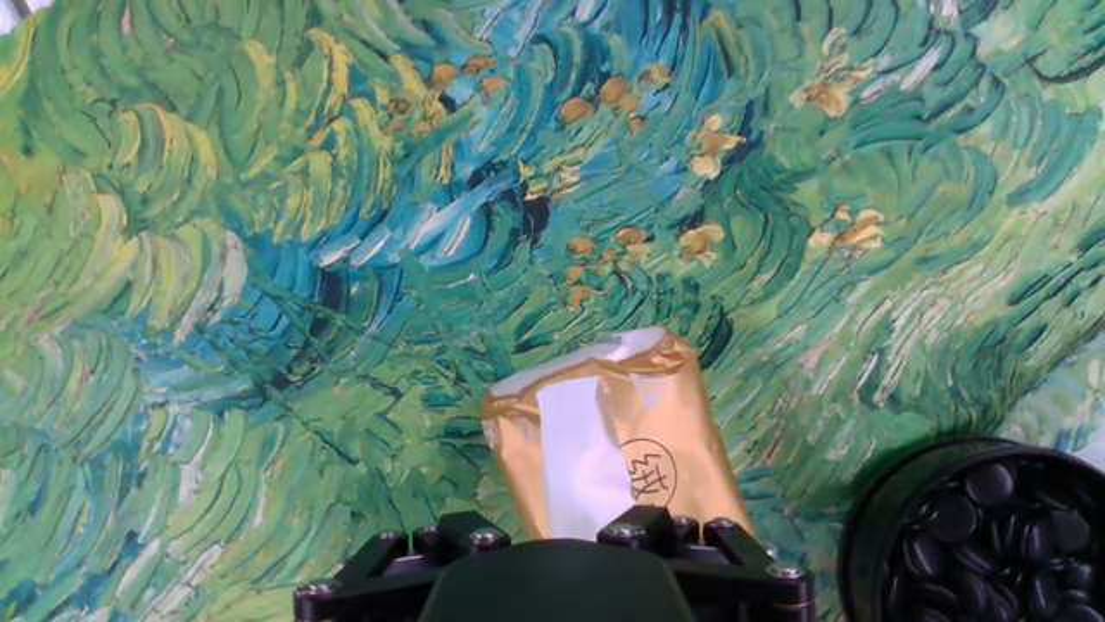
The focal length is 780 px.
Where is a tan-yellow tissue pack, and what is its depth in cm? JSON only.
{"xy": [599, 431], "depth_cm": 30.8}
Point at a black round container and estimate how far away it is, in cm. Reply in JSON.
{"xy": [891, 524], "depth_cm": 33.7}
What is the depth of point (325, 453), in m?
0.375
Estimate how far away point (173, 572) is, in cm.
37.3
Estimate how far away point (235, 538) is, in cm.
37.4
